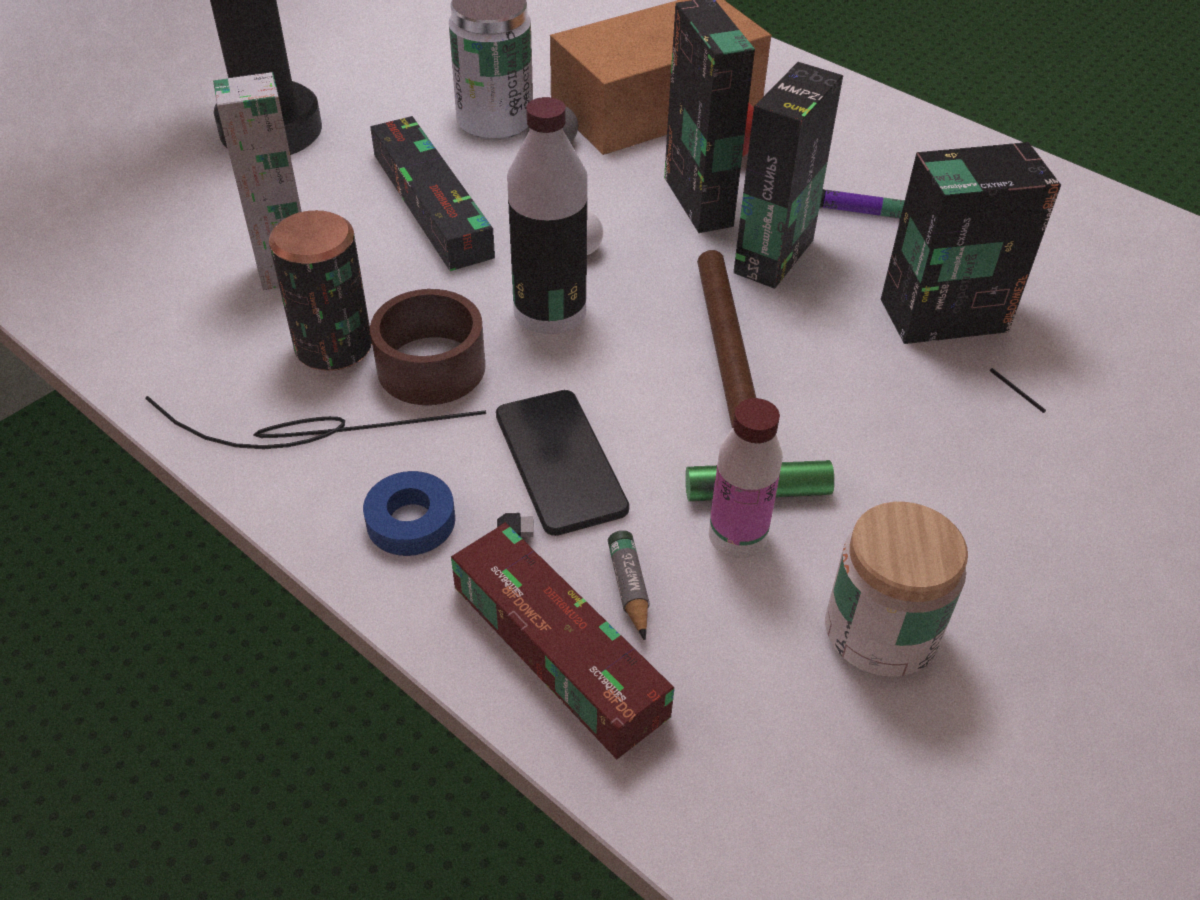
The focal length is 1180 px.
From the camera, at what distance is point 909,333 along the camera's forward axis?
3.360ft

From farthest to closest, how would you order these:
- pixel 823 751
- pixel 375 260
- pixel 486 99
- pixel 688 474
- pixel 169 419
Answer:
1. pixel 486 99
2. pixel 375 260
3. pixel 169 419
4. pixel 688 474
5. pixel 823 751

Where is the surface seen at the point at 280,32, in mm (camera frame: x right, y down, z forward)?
(-313, -409, 1160)

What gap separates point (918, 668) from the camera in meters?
0.80

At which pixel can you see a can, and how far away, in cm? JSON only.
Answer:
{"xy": [321, 289], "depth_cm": 93.2}

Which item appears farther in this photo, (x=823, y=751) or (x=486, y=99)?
(x=486, y=99)

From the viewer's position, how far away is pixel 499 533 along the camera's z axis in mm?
834

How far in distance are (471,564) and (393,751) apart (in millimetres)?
801

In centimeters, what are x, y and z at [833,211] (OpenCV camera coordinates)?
(23.0, -23.5, 116.5)

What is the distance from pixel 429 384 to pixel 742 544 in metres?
0.29

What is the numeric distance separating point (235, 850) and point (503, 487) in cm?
78.6

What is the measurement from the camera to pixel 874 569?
0.74 m

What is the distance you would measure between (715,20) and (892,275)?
27.3 cm

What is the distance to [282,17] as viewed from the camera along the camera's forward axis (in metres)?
1.41

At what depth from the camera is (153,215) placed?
3.753ft

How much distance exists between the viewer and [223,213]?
114.8 centimetres

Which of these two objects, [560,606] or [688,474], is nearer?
[560,606]

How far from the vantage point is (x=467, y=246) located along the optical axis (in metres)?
1.08
